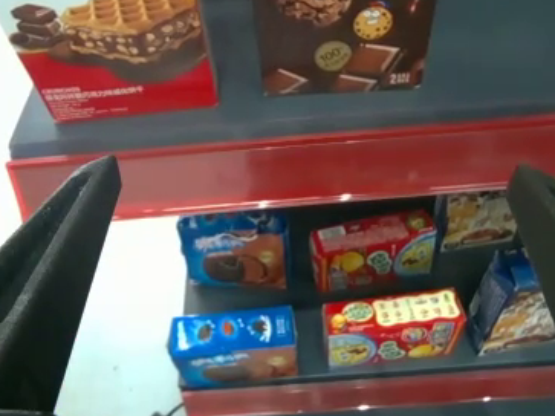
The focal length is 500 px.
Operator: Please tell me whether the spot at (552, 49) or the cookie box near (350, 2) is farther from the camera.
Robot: spot at (552, 49)
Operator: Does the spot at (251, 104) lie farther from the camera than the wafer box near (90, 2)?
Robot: yes
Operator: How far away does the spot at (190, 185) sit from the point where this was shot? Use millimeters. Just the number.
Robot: 289
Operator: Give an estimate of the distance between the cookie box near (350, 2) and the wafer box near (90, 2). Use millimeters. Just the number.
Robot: 121
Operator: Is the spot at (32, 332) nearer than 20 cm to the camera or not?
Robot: yes
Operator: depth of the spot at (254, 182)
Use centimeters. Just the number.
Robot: 28.6
